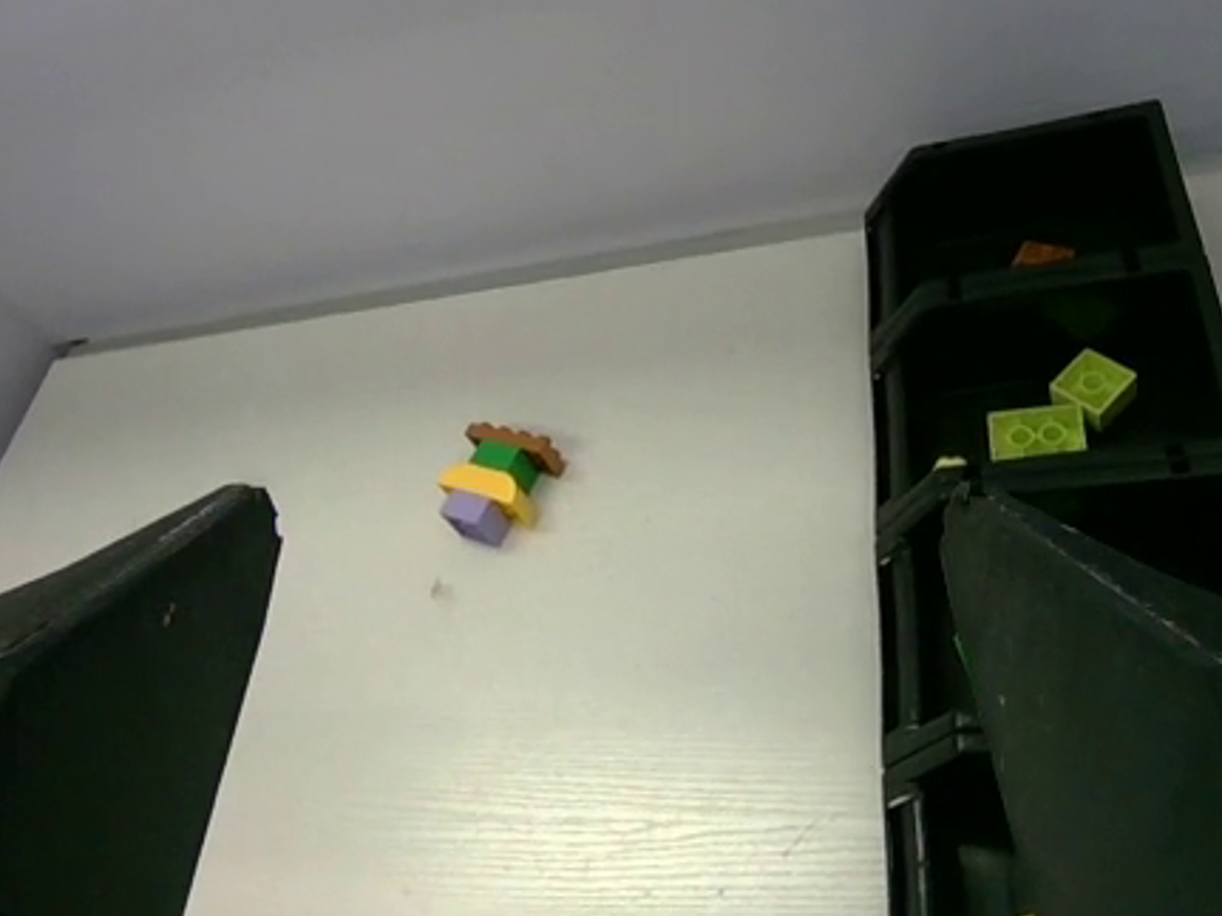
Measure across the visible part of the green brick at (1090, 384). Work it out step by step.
Physical size: about 3.4 cm
Opposite edges: (1067, 369), (1124, 406)
Apparent size = sqrt((1124 - 1067)^2 + (406 - 369)^2) = 68 px
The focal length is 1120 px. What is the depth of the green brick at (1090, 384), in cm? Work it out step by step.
Distance from the camera = focal length * physical size / apparent size = 1120 * 3.4 / 68 = 56.0 cm
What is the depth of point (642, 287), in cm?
80.3
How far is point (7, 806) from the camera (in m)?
0.09
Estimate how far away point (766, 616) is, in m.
0.61
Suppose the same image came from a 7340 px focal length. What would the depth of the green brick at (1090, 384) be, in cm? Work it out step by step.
Distance from the camera = focal length * physical size / apparent size = 7340 * 3.4 / 68 = 367.0 cm
